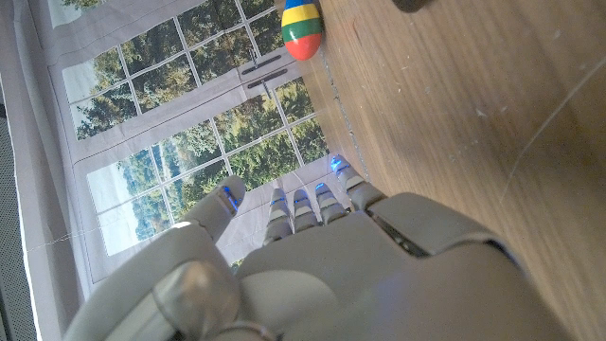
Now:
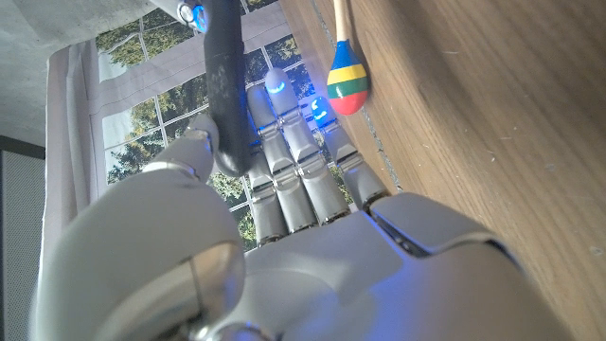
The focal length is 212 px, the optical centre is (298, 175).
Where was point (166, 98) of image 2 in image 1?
[130, 47]
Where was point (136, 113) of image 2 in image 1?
[99, 64]
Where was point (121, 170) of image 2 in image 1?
[90, 125]
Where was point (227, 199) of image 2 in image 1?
[202, 154]
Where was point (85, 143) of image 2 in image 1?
[47, 97]
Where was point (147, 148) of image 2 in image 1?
[115, 102]
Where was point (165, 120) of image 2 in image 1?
[131, 73]
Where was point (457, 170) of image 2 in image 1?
[382, 105]
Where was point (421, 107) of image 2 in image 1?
[356, 46]
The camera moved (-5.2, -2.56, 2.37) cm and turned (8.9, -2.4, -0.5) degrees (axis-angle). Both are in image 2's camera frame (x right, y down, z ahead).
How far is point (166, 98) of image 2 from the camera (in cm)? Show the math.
Match in image 1: (130, 47)
Lens distortion: small, but non-square pixels can throw off triangulation
Depth by eye ≈ 72.4 cm
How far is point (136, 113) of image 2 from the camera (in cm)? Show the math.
Match in image 1: (99, 64)
Lens distortion: small, but non-square pixels can throw off triangulation
Depth by eye ≈ 72.1 cm
